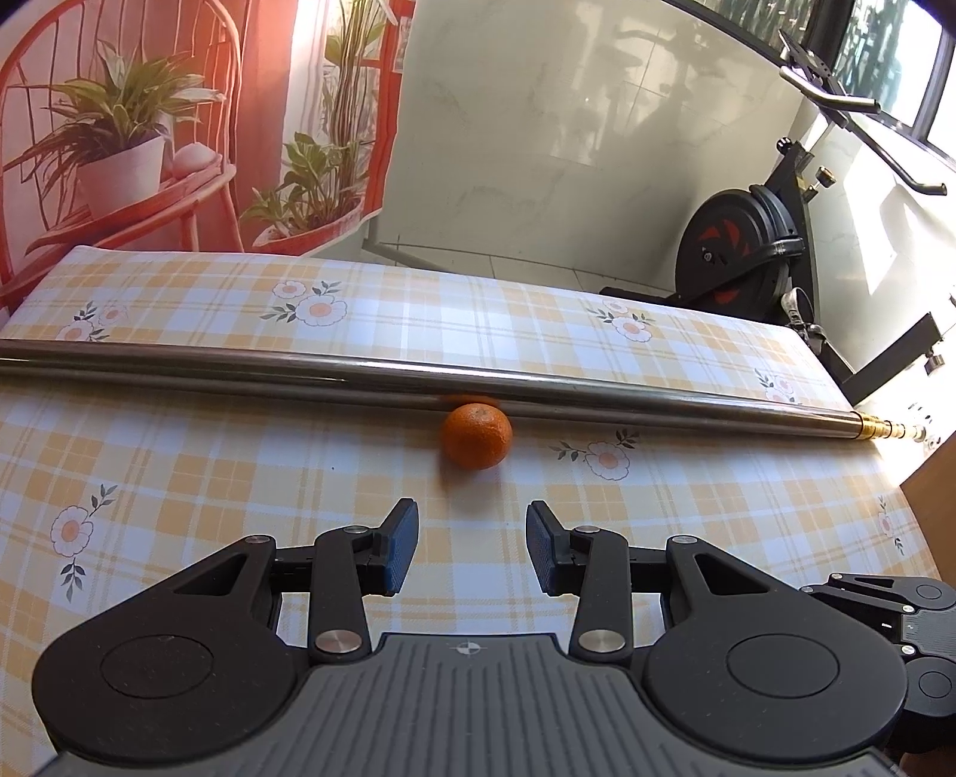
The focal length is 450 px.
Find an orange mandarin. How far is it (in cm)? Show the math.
Pixel: (477, 435)
Edge pixels: (440, 437), (512, 437)
Apparent size = 512 - 440 = 72 px
True size ≈ 3.8 cm
Depth = focal length · true size / apparent size = 450 · 3.8 / 72 = 23.8 cm
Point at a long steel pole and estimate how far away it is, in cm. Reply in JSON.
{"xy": [419, 374], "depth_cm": 25.0}
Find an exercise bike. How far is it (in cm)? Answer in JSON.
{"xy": [753, 239], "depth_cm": 94.2}
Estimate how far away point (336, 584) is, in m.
0.075
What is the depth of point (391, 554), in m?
0.101
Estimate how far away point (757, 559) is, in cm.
23.7
